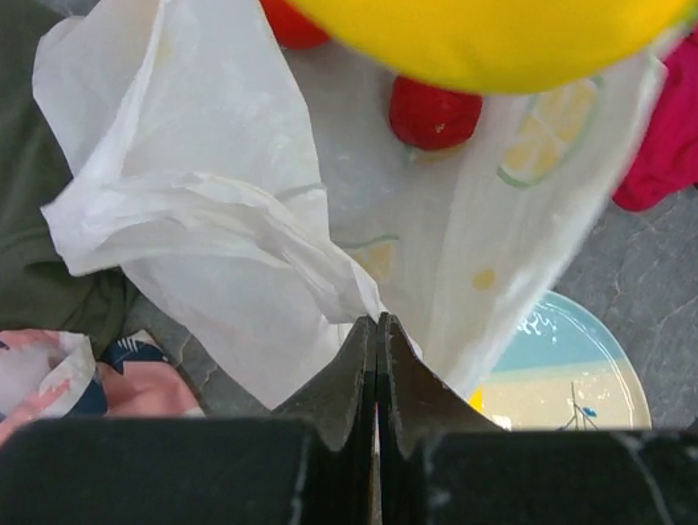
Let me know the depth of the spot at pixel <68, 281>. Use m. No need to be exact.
approx. 0.29 m

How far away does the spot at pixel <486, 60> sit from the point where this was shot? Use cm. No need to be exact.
approx. 14 cm

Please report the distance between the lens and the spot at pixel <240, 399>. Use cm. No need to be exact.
approx. 34 cm

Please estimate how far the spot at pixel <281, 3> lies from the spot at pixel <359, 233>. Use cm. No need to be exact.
approx. 16 cm

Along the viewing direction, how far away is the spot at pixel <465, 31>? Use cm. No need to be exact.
approx. 14 cm

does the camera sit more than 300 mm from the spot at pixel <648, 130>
yes

